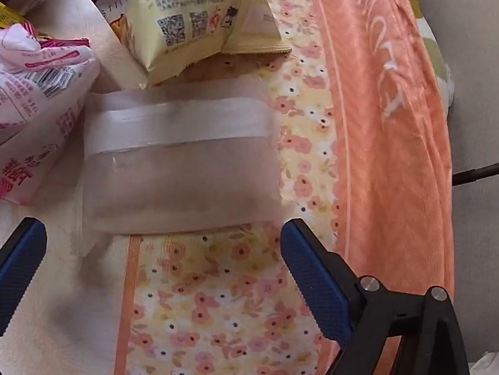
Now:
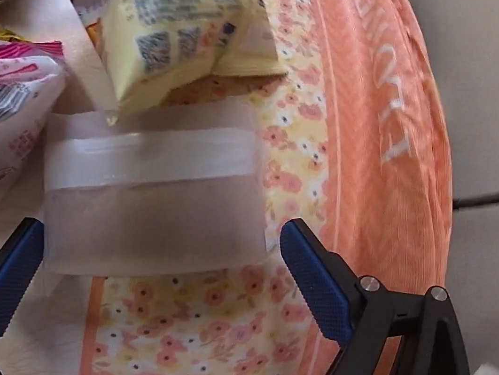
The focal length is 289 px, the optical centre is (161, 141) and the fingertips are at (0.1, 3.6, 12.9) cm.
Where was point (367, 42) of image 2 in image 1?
[362, 17]
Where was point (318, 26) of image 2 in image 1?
[316, 7]
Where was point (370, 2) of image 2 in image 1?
out of view
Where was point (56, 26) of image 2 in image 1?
[82, 25]
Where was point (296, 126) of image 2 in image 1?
[302, 95]
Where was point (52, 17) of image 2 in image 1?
[78, 18]
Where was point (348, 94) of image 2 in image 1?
[348, 65]
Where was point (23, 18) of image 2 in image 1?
[52, 20]
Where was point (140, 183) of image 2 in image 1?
[168, 144]
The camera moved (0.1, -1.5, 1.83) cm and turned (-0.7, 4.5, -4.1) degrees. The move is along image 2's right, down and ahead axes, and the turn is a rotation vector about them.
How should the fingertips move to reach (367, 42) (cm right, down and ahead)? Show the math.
Match in image 1: (362, 17)
Lens distortion: too large to triangulate
Depth ≈ 14.1 cm
Right of the camera ≈ 13.1 cm
Down from the camera ≈ -6.3 cm
Offset = (right, down, depth) − fingertips = (13.1, -6.3, 14.1) − (0.1, 3.6, 12.9) = (13.0, -9.9, 1.2) cm
Between the fingers? no
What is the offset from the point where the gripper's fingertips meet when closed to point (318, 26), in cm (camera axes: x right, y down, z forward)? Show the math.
Match in image 1: (316, 7)
Lens distortion: too large to triangulate
Depth ≈ 15.7 cm
Right of the camera ≈ 10.3 cm
Down from the camera ≈ -7.5 cm
Offset = (right, down, depth) − fingertips = (10.3, -7.5, 15.7) − (0.1, 3.6, 12.9) = (10.2, -11.1, 2.8) cm
Between the fingers? no
